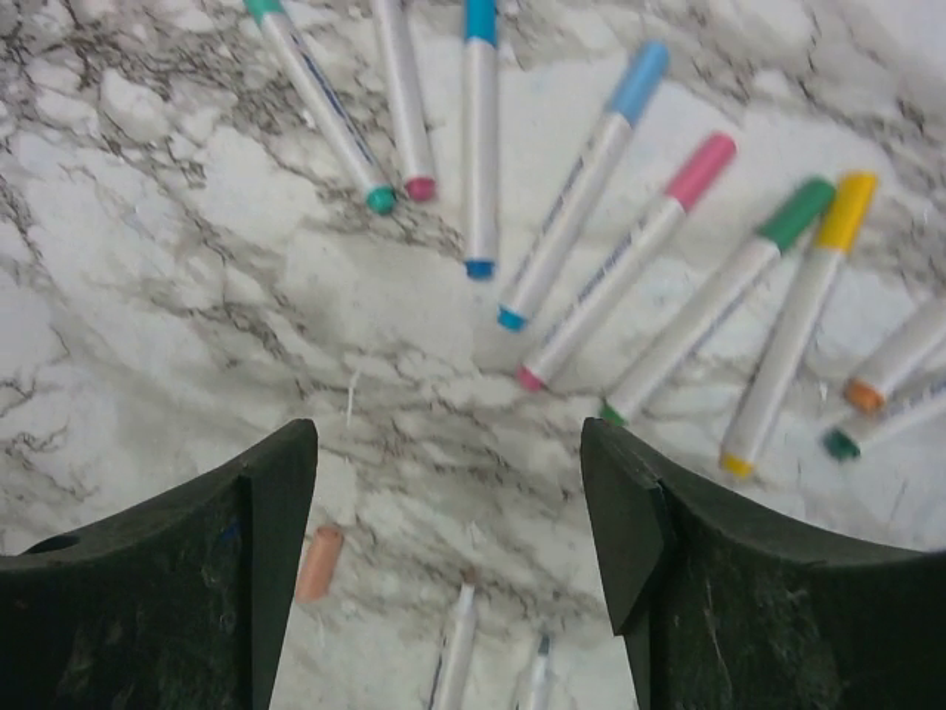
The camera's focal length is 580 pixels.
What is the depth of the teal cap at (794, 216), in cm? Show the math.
True size ≈ 2.9 cm
Endpoints: (771, 240), (829, 182)
Size in pixels = sqrt((829 - 771)^2 + (240 - 182)^2) = 82 px
Depth = focal length * true size / size in pixels = 580 * 2.9 / 82 = 20.5 cm
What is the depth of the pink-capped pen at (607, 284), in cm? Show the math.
True size ≈ 12.3 cm
Endpoints: (525, 388), (727, 136)
Size in pixels = sqrt((727 - 525)^2 + (388 - 136)^2) = 323 px
Depth = focal length * true size / size in pixels = 580 * 12.3 / 323 = 22.1 cm
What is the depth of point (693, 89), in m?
0.228
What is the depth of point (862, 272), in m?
0.223
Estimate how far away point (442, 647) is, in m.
0.253
